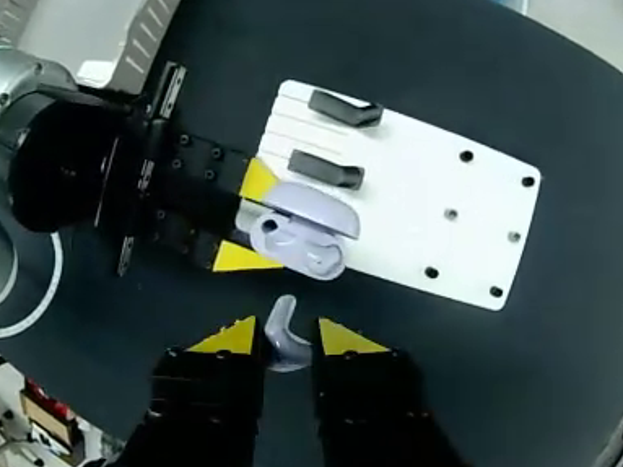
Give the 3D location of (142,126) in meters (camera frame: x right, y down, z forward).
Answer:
(-0.092, -0.057, 0.164)

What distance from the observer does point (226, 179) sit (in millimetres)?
169

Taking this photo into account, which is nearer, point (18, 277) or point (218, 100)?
point (218, 100)

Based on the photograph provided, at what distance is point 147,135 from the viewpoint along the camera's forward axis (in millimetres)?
165

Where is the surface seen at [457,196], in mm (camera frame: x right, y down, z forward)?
(147, -34, 321)

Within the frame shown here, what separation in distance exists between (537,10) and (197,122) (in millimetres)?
1511

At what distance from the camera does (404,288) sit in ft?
1.114

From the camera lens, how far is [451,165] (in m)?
0.319

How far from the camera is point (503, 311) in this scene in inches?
13.22

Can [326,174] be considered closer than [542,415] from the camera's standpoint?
Yes

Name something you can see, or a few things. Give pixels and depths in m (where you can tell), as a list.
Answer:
- earbud [282,331]
- case [306,240]: 0.167 m

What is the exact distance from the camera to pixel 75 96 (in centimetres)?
13.2

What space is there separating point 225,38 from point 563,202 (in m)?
0.436

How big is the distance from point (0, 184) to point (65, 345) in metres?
0.378

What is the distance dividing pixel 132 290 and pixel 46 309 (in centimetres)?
16.9

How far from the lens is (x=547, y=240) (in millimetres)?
327

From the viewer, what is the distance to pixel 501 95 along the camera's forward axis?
318 millimetres

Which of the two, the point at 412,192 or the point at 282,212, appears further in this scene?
the point at 412,192
